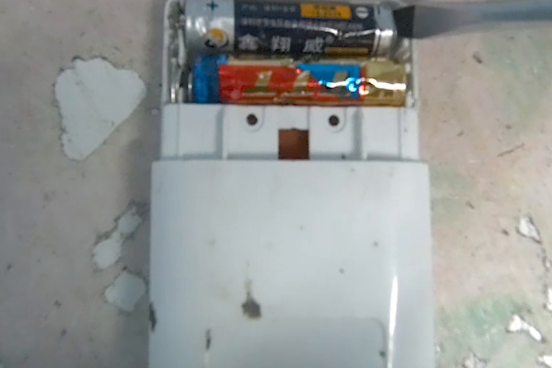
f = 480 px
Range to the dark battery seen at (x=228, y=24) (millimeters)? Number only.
96

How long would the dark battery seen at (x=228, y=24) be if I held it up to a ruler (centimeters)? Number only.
4.3

